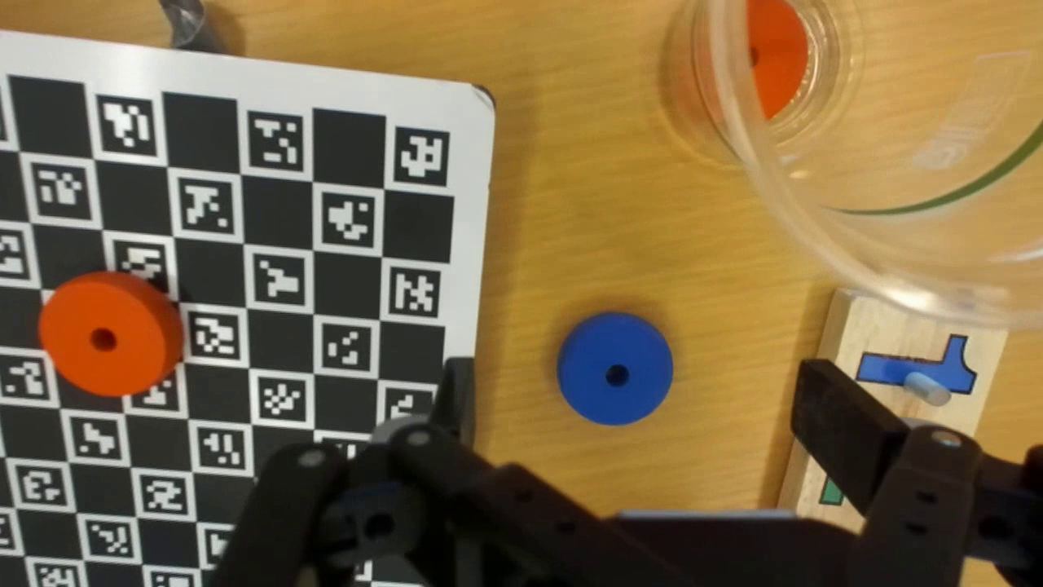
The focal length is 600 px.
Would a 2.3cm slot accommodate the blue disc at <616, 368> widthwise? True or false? false
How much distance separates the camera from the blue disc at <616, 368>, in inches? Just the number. 7.8
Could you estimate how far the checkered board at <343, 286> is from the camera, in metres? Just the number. 0.179
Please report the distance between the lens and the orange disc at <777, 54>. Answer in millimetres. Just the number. 168
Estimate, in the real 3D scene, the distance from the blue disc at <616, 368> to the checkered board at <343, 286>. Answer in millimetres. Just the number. 91
